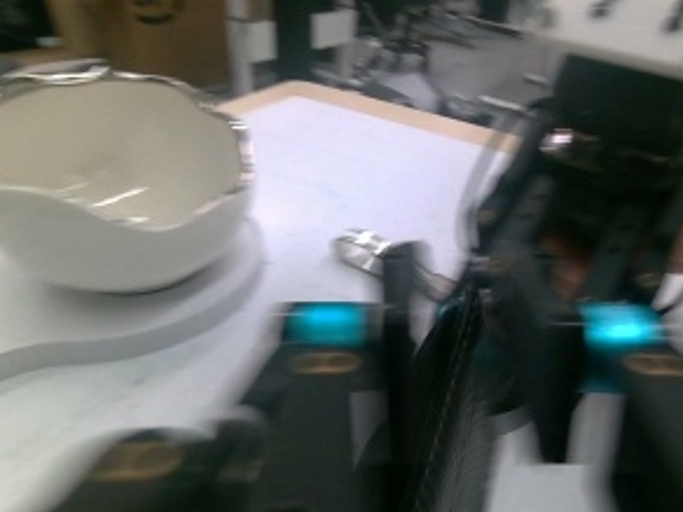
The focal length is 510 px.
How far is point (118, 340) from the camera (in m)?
0.257
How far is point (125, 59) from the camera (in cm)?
229.7
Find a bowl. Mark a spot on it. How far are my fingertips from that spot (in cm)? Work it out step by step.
Where the fingertips would meet: at (459, 314), depth ≈ 11.4 cm
Bowl: at (106, 176), depth ≈ 31.5 cm
Ahead = object depth - fingertip depth = 31.5 - 11.4 = 20.1 cm
Right of the fingertips ≈ -20.3 cm
Down from the fingertips ≈ -7.2 cm
Distance = √(ahead² + right² + down²) = √(20.1² + (-20.3)² + (-7.2)²) = 29.5 cm
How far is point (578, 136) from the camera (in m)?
0.186
